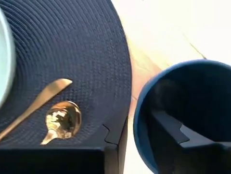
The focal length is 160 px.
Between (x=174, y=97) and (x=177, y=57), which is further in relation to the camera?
(x=177, y=57)

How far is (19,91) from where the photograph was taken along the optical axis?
8.19 inches

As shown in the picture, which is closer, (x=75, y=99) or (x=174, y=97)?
(x=174, y=97)

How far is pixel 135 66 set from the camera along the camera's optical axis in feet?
0.62

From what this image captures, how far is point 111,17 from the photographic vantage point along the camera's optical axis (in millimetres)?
188

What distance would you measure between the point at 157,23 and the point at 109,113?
12.5 centimetres

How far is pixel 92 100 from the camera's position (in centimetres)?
19.9

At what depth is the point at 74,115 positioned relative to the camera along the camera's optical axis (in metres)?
0.19

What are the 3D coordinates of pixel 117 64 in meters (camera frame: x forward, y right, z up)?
(0.192, 0.003, 0.028)

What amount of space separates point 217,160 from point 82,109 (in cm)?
17.8

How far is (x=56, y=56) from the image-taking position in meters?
0.20

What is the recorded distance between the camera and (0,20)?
0.655ft

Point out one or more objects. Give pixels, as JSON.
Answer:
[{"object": "dark blue cup", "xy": [200, 106]}]

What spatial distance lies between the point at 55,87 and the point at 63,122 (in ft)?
0.15

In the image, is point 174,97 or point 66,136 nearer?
point 174,97

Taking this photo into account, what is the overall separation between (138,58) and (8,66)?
0.519 ft

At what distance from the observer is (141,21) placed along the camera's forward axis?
18.5 cm

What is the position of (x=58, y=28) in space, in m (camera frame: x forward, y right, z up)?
(0.196, -0.069, 0.072)
